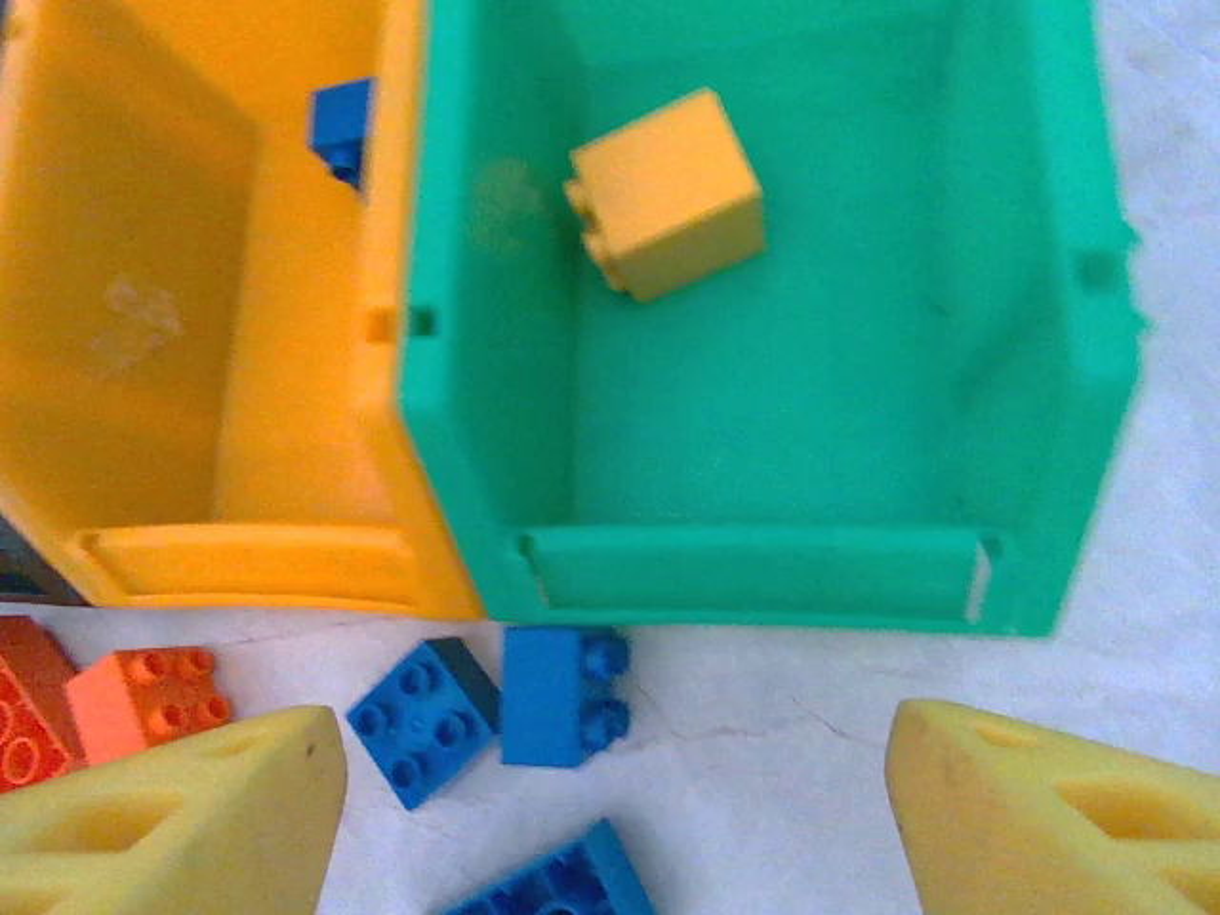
Q1. Facing the camera, which way do I nudge the orange brick located at (149, 696) so it gets nearer the yellow brick located at (668, 195), my right or left?
A1. left

Q2. To pass between the orange brick located at (149, 696) and the blue brick located at (429, 715) without going around either, which side of the blue brick located at (429, 715) should the fingers skim past, right or left?
A2. left

Q3. Scanning the photo from top to bottom, which of the yellow brick located at (668, 195) or the blue brick located at (429, 715) would you reach first?
A3. the yellow brick

Q4. In a mirror-image copy of this picture, where would the yellow brick located at (668, 195) be relative to the blue brick located at (429, 715): left or right?
A4. left

Q5. If the picture loses rows of pixels from its bottom, does the yellow brick located at (668, 195) outlast the orange brick located at (149, 696)?
A5. yes

